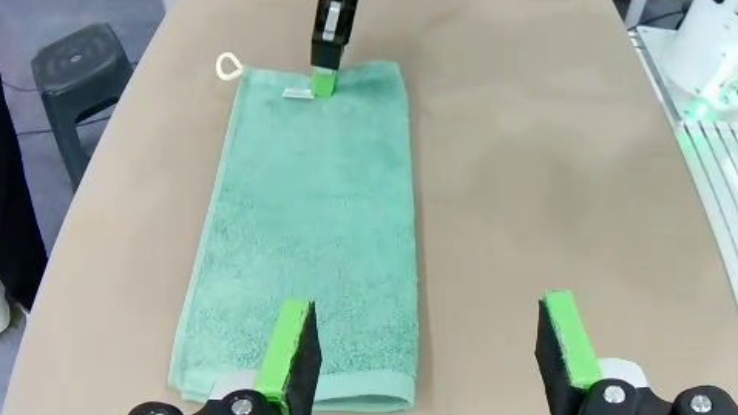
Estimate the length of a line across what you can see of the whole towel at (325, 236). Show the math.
True size ≈ 17.8 cm
Opposite edges: (201, 236), (416, 236)
Size in pixels = 416 − 201 = 215 px
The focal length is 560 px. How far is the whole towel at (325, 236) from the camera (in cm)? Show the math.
Distance = focal length × true size / size in pixels = 560 × 17.8 / 215 = 46.4 cm
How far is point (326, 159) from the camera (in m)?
0.50
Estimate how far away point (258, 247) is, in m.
0.44
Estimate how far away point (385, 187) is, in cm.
48.7
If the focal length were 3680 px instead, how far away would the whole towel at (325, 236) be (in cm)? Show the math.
Distance = focal length × true size / size in pixels = 3680 × 17.8 / 215 = 304.7 cm
